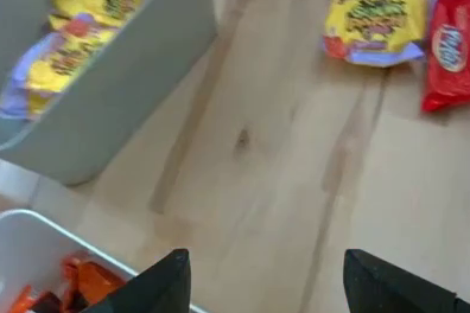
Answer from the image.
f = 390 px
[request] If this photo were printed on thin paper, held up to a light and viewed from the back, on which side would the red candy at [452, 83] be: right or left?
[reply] left
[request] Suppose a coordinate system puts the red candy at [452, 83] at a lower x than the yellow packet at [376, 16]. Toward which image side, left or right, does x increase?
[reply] left
